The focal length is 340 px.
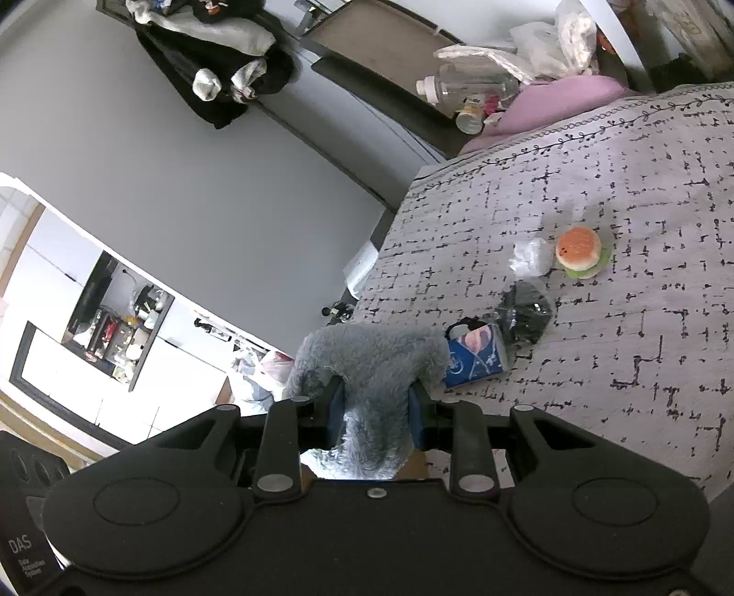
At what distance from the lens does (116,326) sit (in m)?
2.228

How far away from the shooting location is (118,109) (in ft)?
3.168

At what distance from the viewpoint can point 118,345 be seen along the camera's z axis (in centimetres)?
221.5

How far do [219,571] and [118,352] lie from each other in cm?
305.1

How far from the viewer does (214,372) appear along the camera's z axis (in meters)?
2.407

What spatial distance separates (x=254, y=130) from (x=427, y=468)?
1.549m

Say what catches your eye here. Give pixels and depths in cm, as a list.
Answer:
- burger-shaped soft toy (579, 251): 28.9 cm

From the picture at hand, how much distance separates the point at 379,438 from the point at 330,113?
1.461m

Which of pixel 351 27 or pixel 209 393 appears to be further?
pixel 209 393

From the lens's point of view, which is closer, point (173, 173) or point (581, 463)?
point (581, 463)

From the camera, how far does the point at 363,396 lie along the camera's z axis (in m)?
0.134

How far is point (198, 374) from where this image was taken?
233.6 cm

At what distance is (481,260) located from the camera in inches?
17.51

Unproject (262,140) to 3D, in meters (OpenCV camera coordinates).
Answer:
(-0.529, -0.750, 1.402)

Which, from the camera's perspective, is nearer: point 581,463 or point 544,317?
point 581,463

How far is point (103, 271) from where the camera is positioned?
205.4 centimetres

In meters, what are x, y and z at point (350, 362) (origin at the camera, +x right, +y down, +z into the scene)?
(-0.011, 0.026, 0.143)

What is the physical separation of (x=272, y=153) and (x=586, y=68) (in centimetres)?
134.8
